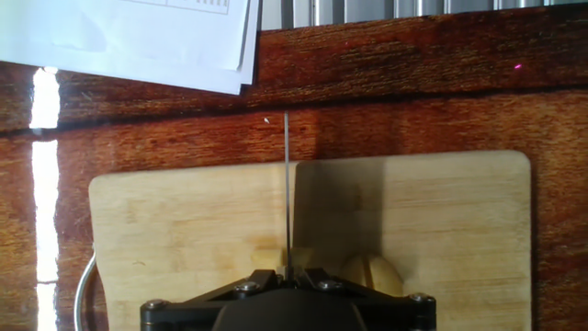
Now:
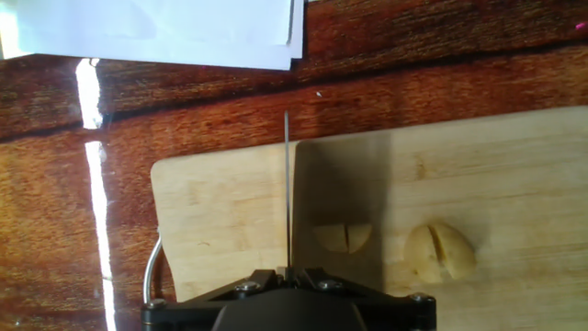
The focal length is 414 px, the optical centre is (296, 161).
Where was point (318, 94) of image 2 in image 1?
[266, 120]
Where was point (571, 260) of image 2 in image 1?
[491, 294]
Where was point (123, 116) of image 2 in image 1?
[65, 127]
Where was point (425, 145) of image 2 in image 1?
[364, 178]
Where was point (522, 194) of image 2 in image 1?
[450, 229]
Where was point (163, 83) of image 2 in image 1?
[109, 97]
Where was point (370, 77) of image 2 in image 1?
[316, 108]
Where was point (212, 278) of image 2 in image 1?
[146, 297]
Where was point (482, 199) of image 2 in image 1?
[413, 232]
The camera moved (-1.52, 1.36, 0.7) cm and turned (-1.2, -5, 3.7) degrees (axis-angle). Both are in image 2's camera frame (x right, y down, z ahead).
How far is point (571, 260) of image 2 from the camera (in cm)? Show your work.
In image 1: (491, 294)
Lens distortion: small
Without the rotation = (491, 294) rotated by (1.2, 5, -3.7) degrees = (544, 276)
Disparity in x = 544 − 571 = -27 px
Pixels from centre = 544 − 296 = 248 px
Depth = (focal length × move right − pixels from centre × move ahead) ÷ disparity = (414 × (-1.52) − 248 × 0.7) ÷ (-27) = (-629.28 − 173.6) ÷ (-27) = -802.88 ÷ (-27) = 29.7 cm
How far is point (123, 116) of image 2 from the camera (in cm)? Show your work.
In image 1: (65, 127)
Lens distortion: small
Without the rotation = (65, 127) rotated by (1.2, 5, -3.7) degrees = (108, 133)
Disparity in y = 133 − 116 = 17 px
Pixels from centre = 133 − 161 = -28 px
Depth = (focal length × move down − pixels from centre × move ahead) ÷ disparity = (414 × 1.36 − (-28) × 0.7) ÷ 17 = (563.04 − (-19.6)) ÷ 17 = 582.64 ÷ 17 = 34.3 cm
